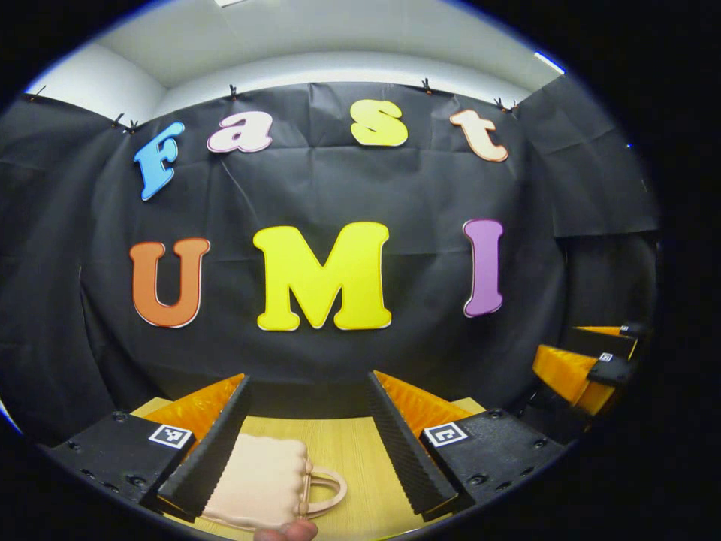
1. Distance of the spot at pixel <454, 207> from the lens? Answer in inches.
24.2
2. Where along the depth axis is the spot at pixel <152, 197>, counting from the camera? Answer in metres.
0.495
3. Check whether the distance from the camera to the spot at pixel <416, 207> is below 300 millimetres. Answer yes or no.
No.
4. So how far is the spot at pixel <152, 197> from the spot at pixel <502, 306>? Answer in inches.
44.8
